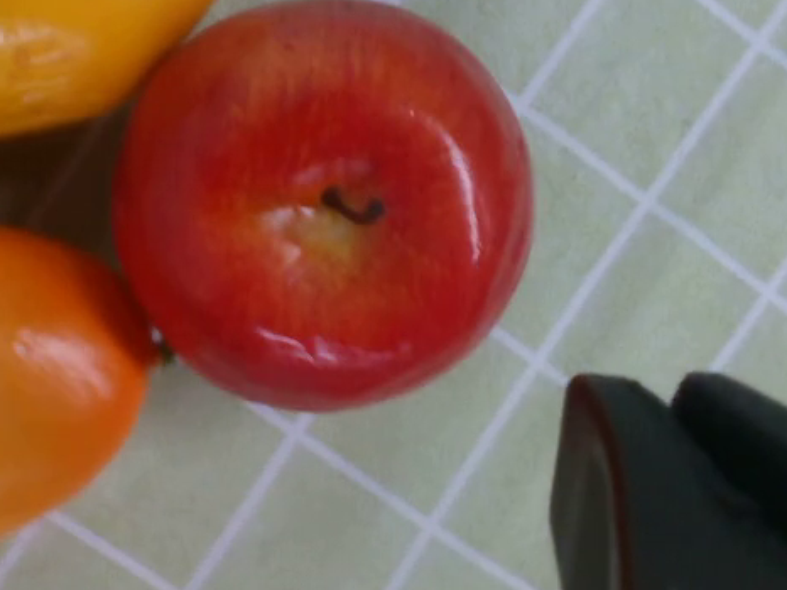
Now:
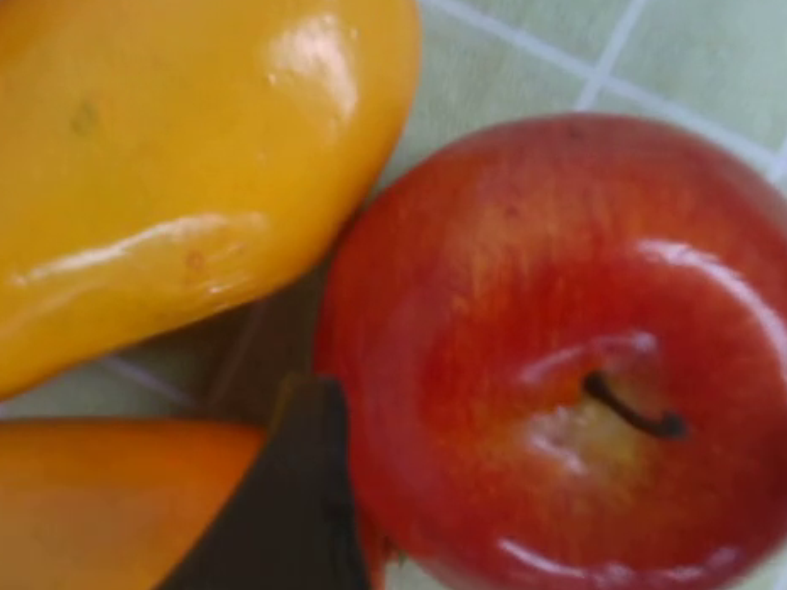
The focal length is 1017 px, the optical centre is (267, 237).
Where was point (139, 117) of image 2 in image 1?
out of view
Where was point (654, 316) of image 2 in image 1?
[381, 142]
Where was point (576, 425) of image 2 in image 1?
[312, 223]
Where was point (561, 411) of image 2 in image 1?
[302, 210]
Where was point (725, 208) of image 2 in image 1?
[448, 73]
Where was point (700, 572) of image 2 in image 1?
[390, 354]
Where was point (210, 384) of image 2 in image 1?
[23, 217]
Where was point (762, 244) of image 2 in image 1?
[471, 104]
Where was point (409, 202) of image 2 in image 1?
[210, 38]
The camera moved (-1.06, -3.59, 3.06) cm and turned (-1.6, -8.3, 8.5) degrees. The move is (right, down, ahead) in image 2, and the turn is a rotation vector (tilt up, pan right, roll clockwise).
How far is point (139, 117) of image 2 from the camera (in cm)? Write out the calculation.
In image 1: out of view, so can't triangulate
Depth ≈ 15.4 cm
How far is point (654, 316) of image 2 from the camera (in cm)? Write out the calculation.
In image 1: (381, 142)
Lens distortion: small
Without the rotation = (381, 142) rotated by (1.6, 8.3, -8.5) degrees = (516, 83)
Parallax in y = 83 - 316 = -233 px
Pixels from centre = 83 - 237 = -154 px
Depth = (focal length · move down - pixels from centre · move ahead) / parallax = (1017 · (-3.59) - (-154) · 3.06) / (-233) = (-3651.03 - (-471.24)) / (-233) = -3179.79 / (-233) = 13.6 cm
